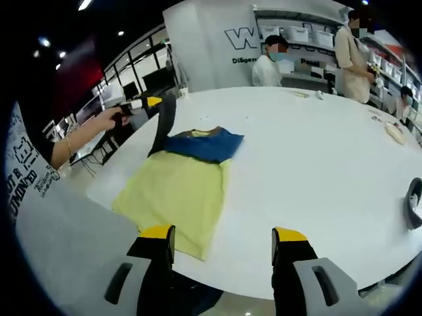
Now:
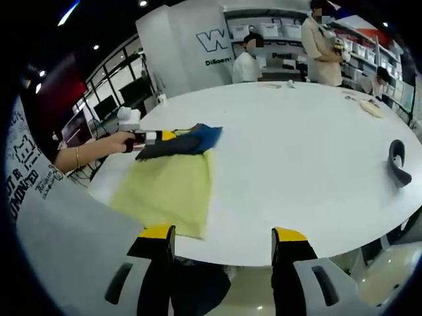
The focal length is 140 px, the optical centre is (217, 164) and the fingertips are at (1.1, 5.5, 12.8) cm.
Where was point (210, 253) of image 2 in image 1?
[211, 276]
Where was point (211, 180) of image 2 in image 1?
[224, 194]
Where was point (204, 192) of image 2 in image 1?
[214, 207]
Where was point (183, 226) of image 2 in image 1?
[187, 241]
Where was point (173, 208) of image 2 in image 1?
[180, 218]
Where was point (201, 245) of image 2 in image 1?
[202, 266]
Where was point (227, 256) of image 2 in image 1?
[228, 279]
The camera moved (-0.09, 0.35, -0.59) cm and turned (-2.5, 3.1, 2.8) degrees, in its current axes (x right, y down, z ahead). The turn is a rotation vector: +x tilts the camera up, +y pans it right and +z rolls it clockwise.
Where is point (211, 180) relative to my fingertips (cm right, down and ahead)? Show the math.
In image 1: (224, 194)
Lens distortion: small
With the camera's turn undone = (224, 194) rotated by (2.5, -3.1, -2.8) degrees = (218, 187)
Disparity in x = 218 − 211 = 7 px, too small to triangulate
Estimated depth ≈ 36.1 cm
Right of the camera ≈ -1.4 cm
Down from the camera ≈ 4.3 cm
Offset = (right, down, depth) − fingertips = (-1.4, 4.3, 36.1) − (1.1, 5.5, 12.8) = (-2.5, -1.2, 23.3) cm
Between the fingers? no
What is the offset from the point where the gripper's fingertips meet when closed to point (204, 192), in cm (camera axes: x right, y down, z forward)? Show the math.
In image 1: (214, 207)
Lens distortion: small
With the camera's turn undone = (214, 207) rotated by (2.5, -3.1, -2.8) degrees = (208, 201)
Disparity in y = 201 − 192 = 9 px, too small to triangulate
Estimated depth ≈ 34.0 cm
Right of the camera ≈ -3.2 cm
Down from the camera ≈ 7.0 cm
Offset = (right, down, depth) − fingertips = (-3.2, 7.0, 34.0) − (1.1, 5.5, 12.8) = (-4.3, 1.5, 21.2) cm
Between the fingers? no
